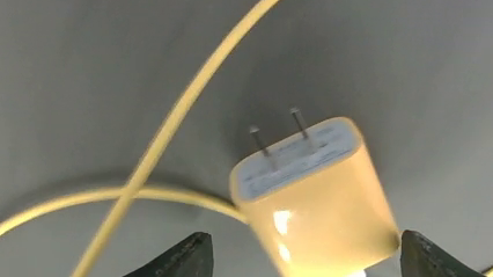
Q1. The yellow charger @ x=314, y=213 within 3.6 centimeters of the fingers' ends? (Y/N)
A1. Y.

